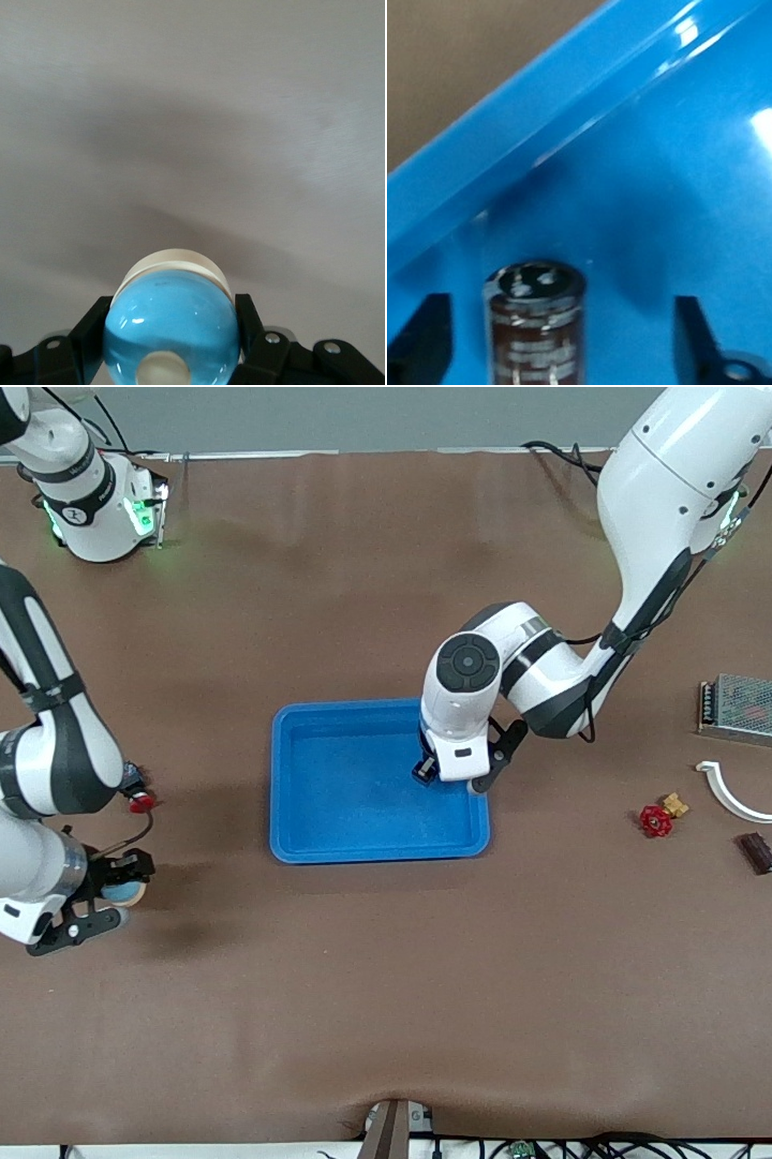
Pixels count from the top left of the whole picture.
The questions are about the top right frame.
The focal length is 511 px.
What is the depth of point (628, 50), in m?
0.116
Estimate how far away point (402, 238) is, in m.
0.132
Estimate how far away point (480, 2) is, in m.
0.147
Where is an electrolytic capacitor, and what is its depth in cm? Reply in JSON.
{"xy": [537, 352], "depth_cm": 12.9}
